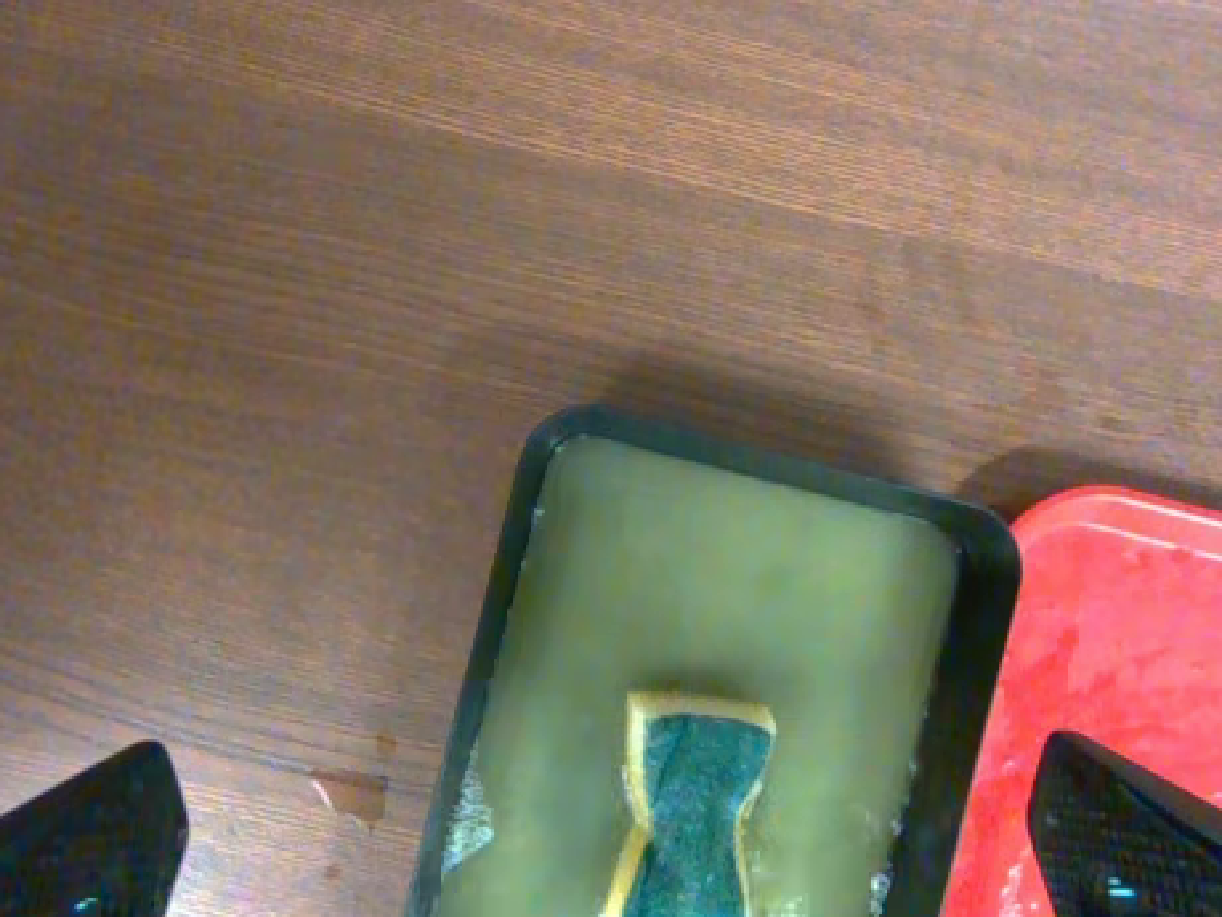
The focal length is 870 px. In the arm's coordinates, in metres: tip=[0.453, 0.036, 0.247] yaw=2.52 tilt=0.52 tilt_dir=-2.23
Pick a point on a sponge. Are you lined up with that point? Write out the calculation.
Sponge: at (702, 740)
Where the gripper would land: (596, 606)
Error right in the image ≈ 0.040 m
Error up in the image ≈ -0.047 m
Image right, in the arm's axes = (cos(yaw), sin(yaw)) = (cos(2.52), sin(2.52)) = (-0.813, 0.582)
Image up, in the arm's axes = (-sin(yaw), cos(yaw)) = (-0.582, -0.813)
Move = error right × image right + error up × image up = 0.040 × (-0.813, 0.582) + (-0.047) × (-0.582, -0.813) = (-0.005, 0.061) m
Target = tip + move = (0.453, 0.036) + (-0.005, 0.061) = (0.448, 0.097) m
Length of the move = √((-0.005)² + 0.061²) = 0.061 m
Lined up (within 0.02 m)? 0.061 ≥ 0.02, so no
